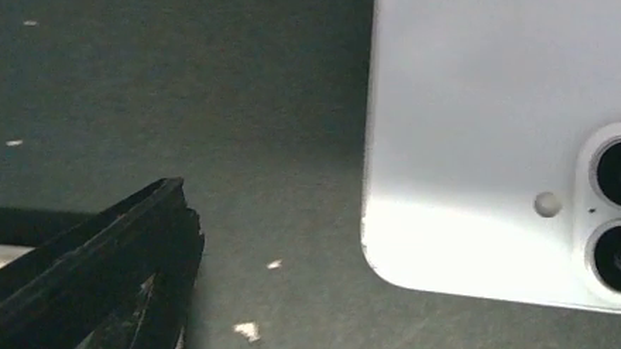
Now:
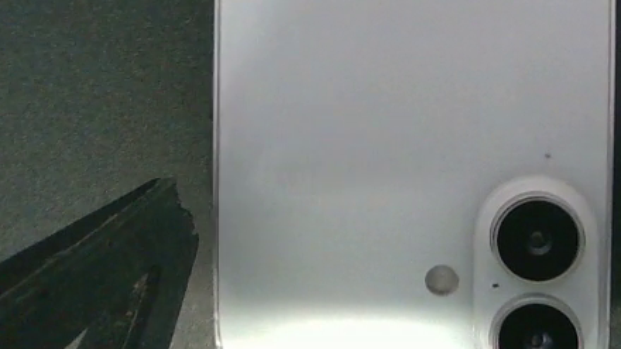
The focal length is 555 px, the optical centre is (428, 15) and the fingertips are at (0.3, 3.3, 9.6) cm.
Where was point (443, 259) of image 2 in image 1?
[550, 185]
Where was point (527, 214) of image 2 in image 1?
out of view
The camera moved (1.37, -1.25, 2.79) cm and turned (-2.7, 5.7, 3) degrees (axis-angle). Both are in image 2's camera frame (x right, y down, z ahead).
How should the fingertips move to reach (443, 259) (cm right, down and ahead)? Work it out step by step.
Same point in image 1: (550, 185)
Lens distortion: small
Corrected for the turn = (550, 185) rotated by (2.7, -5.7, -3) degrees = (500, 149)
Disparity in y = 149 − 259 = -110 px
Pixels from centre = 149 − 15 = 134 px
Depth = (focal length × move down − pixels from centre × move ahead) ÷ disparity = (555 × (-1.25) − 134 × 2.79) ÷ (-110) = (-693.75 − 373.86) ÷ (-110) = -1067.61 ÷ (-110) = 9.7 cm
Right of the camera = (x − centre x) × depth ÷ focal length = (443 − 428) × 9.7 ÷ 555 = 0.3 cm
Down from the camera = (y − centre y) × depth ÷ focal length = (259 − 15) × 9.7 ÷ 555 = 4.3 cm
From the fingertips = (right, down, depth) − fingertips = (0.3, 4.3, 9.7) − (0.3, 3.3, 9.6) = (0.0, 1.0, 0.1) cm
Between the fingers? yes
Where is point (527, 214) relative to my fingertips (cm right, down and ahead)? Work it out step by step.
Same point in image 1: out of view, so can't triangulate
Depth ≈ 9.6 cm
Right of the camera = (x − centre x) × depth ÷ focal length = (527 − 428) × 9.6 ÷ 555 = 1.7 cm
Down from the camera = (y − centre y) × depth ÷ focal length = (214 − 15) × 9.6 ÷ 555 = 3.4 cm
From the fingertips = (right, down, depth) − fingertips = (1.7, 3.4, 9.6) − (0.3, 3.3, 9.6) = (1.4, 0.1, 0.0) cm
Between the fingers? yes
